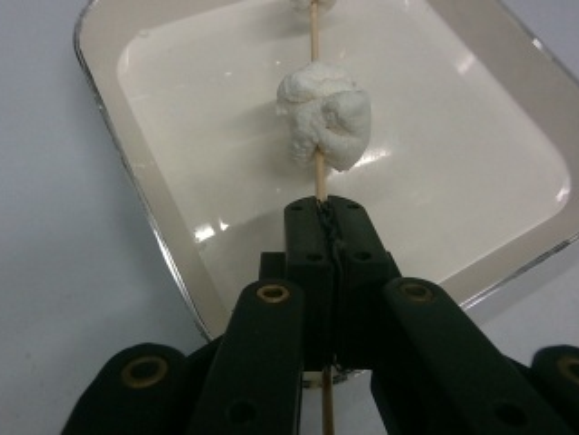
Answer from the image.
> Need the closer of the spot at (20, 365) and the spot at (442, 251) to the camera.
the spot at (20, 365)
> Which has the lower depth value, the spot at (129, 37) or the spot at (0, 408)?
the spot at (0, 408)
> Depth to the spot at (531, 198), please.
13.9 cm
> Could you check if the spot at (371, 332) is closer to the camera than 3 cm?
no
